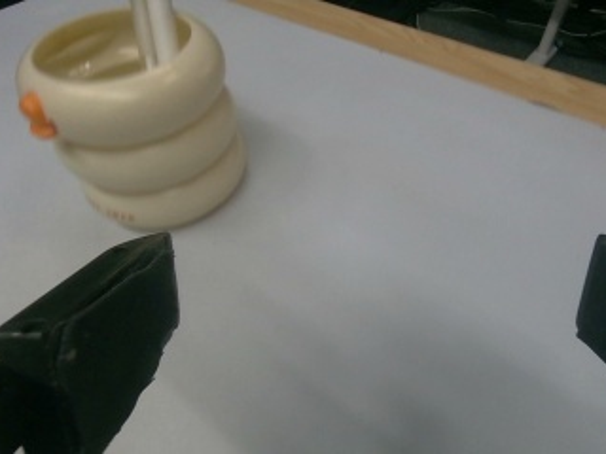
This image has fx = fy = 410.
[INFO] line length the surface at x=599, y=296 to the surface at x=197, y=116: 190 mm
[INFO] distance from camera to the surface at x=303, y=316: 218 mm
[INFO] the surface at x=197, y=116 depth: 214 mm
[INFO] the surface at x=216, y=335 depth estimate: 215 mm
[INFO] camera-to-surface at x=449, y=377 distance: 191 mm
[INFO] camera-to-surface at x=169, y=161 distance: 220 mm
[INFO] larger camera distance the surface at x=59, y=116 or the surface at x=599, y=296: The surface at x=59, y=116
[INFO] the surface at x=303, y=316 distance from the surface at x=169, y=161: 107 mm
